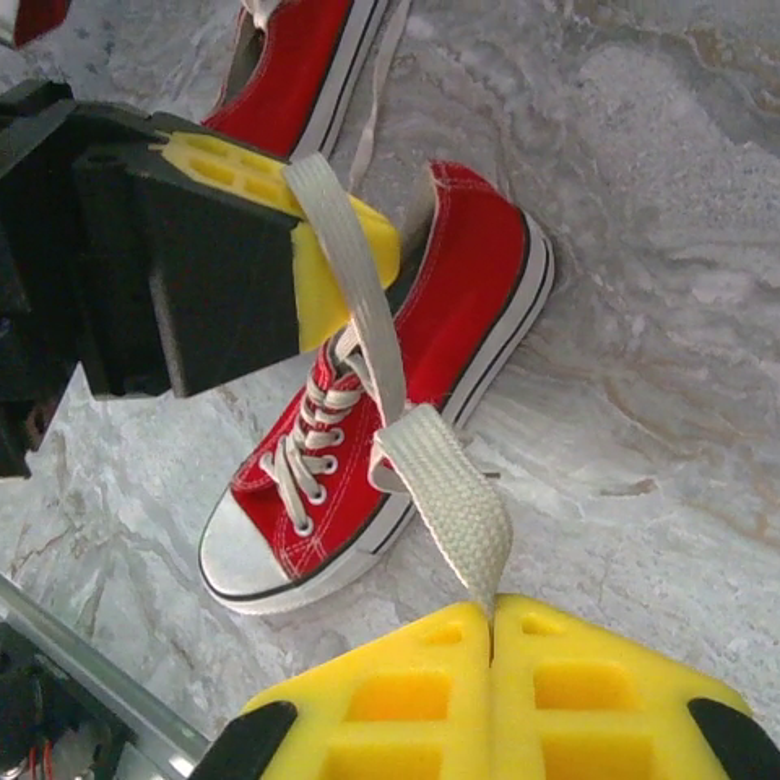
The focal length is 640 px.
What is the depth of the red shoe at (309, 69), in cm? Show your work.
Physical size ≈ 7.5 cm
Edge pixels: (235, 42), (353, 86)
Size in pixels = √((353 − 235)² + (86 − 42)²) = 126 px
Depth = focal length × physical size ÷ size in pixels = 640 × 7.5 ÷ 126 = 38.1 cm
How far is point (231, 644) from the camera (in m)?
0.365
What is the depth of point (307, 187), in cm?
15.5
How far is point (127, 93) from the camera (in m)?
0.607
